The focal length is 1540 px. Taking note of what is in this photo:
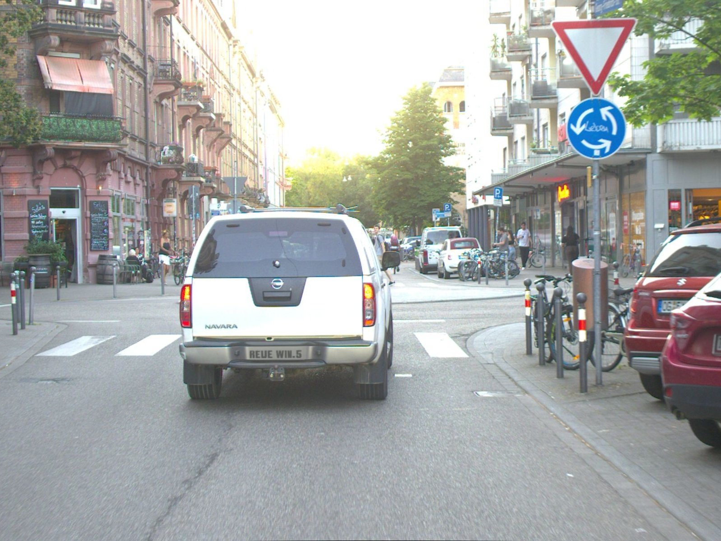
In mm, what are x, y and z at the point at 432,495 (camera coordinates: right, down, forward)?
(420, 1309, 9045)

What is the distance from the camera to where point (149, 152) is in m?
56.6

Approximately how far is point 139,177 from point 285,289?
43185 mm

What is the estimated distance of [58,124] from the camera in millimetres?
45111

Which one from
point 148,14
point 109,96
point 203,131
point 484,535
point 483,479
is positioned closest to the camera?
point 484,535

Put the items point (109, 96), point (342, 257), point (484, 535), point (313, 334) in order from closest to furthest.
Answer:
point (484, 535)
point (313, 334)
point (342, 257)
point (109, 96)

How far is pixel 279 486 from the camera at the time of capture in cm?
946

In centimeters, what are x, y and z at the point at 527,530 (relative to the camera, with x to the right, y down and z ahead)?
(87, 135, 808)

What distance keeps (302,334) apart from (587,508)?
5024mm

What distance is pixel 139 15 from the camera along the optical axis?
184ft

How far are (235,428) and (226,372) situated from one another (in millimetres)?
2017

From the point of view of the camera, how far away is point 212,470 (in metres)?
10.1

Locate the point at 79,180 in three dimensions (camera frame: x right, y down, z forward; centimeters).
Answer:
(-904, -287, 4967)

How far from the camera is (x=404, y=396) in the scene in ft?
48.3

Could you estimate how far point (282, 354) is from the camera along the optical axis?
43.5 feet

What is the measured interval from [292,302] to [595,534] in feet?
18.7

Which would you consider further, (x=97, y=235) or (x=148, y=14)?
(x=148, y=14)

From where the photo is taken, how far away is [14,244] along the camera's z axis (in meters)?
49.0

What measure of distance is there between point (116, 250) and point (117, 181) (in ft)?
7.32

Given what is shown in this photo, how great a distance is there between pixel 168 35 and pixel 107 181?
588 inches

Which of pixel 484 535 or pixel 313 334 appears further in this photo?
pixel 313 334

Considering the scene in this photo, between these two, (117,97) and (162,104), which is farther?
(162,104)

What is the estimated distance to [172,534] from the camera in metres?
7.95
